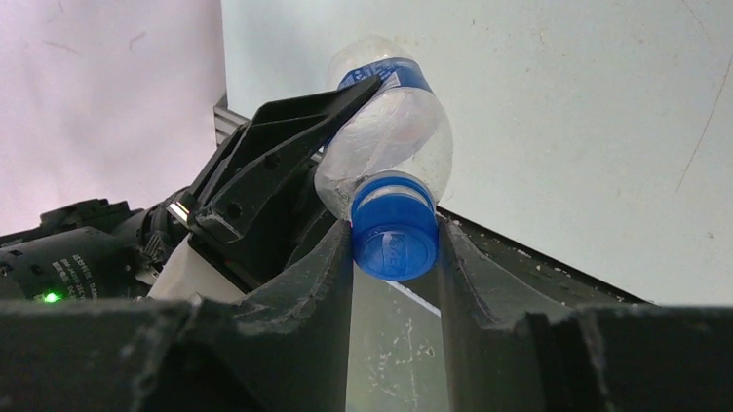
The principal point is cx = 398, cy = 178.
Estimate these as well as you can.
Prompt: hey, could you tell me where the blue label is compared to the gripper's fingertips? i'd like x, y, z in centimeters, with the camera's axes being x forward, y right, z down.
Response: (9.9, 0.1, -8.2)

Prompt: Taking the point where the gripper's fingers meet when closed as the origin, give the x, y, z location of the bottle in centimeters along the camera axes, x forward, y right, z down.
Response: (0.6, -1.3, -1.4)

